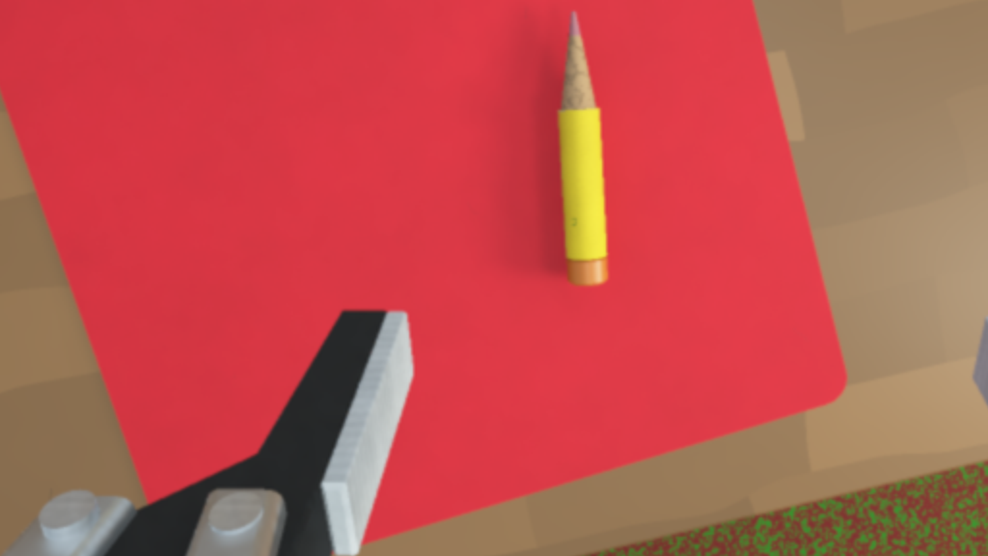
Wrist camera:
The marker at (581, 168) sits 0.217 m from the gripper's fingertips.
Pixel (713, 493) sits 0.271 m from the gripper's fingertips.
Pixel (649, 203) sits 0.234 m from the gripper's fingertips.
